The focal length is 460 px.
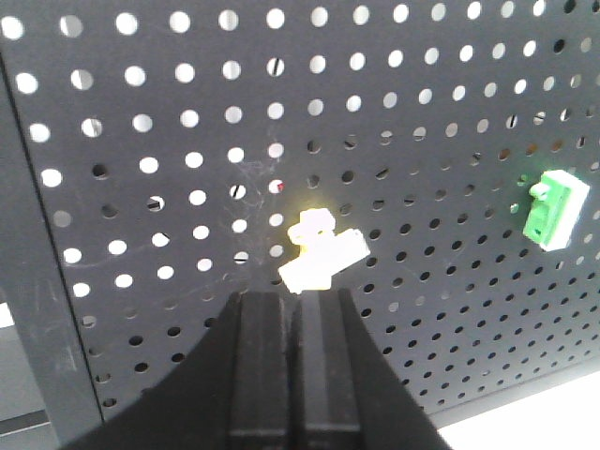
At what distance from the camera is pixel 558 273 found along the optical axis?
27.8 centimetres

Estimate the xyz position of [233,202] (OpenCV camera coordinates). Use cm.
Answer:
(-2.3, -0.1, 18.7)

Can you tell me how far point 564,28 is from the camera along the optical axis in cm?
19.8

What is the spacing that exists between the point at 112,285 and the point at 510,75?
0.189 meters

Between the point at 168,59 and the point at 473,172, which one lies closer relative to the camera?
the point at 168,59

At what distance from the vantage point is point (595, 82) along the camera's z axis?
0.220m

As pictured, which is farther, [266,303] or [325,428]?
[266,303]

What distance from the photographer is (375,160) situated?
19.8 cm

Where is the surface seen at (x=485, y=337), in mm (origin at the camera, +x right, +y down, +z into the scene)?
(119, 80, 283)

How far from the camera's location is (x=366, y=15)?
6.66 inches

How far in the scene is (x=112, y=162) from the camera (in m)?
0.164

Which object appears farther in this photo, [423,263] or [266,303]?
[423,263]

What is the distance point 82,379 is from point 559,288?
0.270 meters

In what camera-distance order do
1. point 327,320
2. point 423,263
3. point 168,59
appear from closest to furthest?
point 327,320 → point 168,59 → point 423,263

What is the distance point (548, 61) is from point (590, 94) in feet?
0.121

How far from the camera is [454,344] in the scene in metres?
0.276

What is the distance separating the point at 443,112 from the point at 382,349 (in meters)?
0.133

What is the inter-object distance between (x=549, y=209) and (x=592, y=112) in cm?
5.3

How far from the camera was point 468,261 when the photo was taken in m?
0.245

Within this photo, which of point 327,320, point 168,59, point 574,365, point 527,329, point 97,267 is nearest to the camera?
point 327,320

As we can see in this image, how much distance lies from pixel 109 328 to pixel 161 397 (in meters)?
0.138

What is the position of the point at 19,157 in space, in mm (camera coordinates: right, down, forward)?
(-89, -16, 153)

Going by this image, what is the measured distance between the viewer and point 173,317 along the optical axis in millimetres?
202
